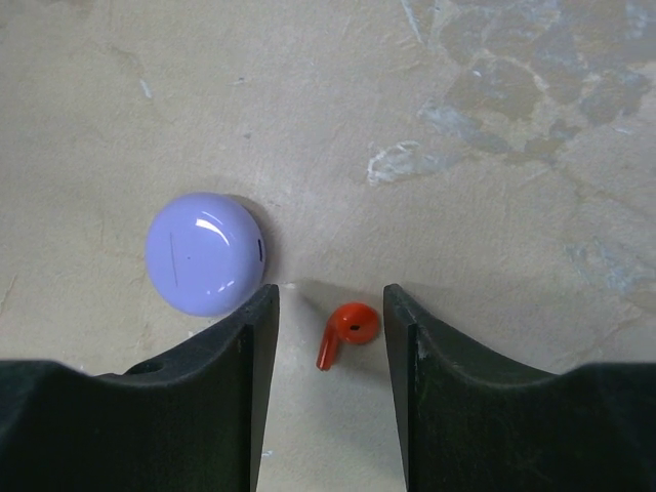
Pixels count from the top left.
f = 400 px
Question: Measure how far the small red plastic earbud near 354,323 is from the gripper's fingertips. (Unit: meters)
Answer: Close to 0.015 meters.

